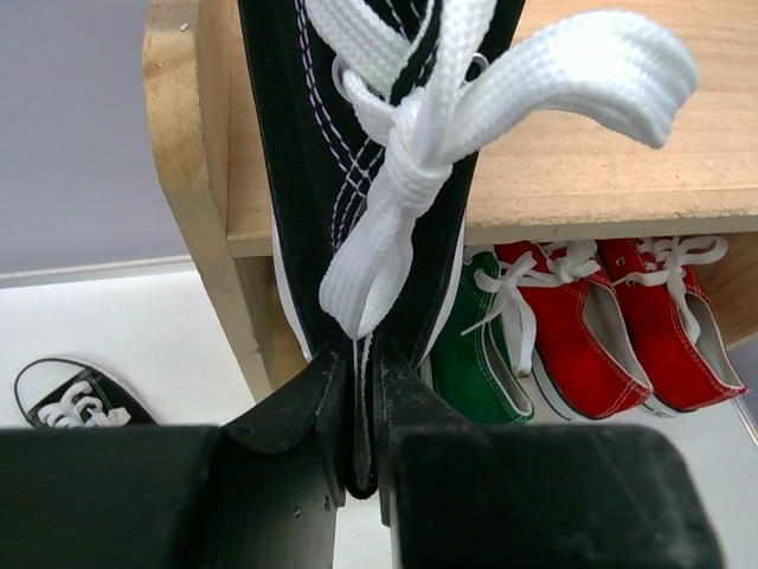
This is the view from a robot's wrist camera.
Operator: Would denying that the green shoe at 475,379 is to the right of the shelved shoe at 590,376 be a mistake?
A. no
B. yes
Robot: A. no
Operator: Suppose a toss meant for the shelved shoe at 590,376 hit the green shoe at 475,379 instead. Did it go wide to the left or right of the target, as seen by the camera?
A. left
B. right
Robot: A. left
